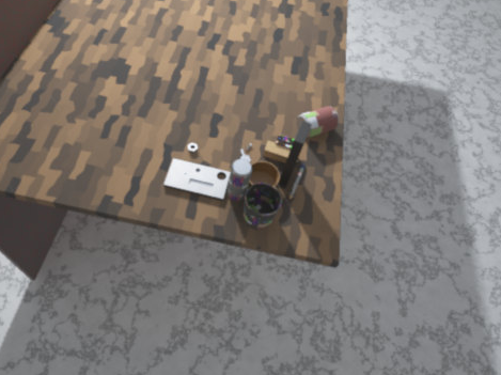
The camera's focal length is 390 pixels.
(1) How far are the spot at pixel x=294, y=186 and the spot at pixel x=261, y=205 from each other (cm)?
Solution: 11.8
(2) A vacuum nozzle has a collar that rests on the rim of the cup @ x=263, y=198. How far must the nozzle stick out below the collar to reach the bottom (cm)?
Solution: 7.9
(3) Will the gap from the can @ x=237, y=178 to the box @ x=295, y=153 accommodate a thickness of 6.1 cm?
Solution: yes
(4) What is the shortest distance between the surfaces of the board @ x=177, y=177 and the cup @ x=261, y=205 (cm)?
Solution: 6.0
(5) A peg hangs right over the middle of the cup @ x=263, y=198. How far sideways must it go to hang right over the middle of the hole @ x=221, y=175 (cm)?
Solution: 14.8
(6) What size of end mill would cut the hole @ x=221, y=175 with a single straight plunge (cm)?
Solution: 2.9
